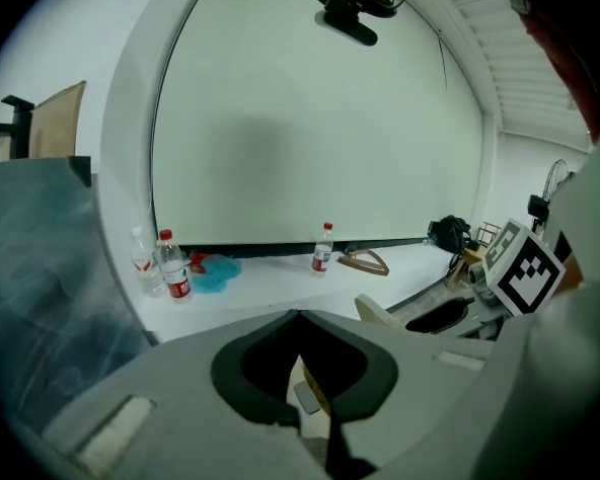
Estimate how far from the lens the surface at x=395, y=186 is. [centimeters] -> 74.6
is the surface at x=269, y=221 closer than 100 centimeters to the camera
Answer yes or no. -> Yes
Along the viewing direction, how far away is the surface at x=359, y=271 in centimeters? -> 70.6
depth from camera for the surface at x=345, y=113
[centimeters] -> 49.4
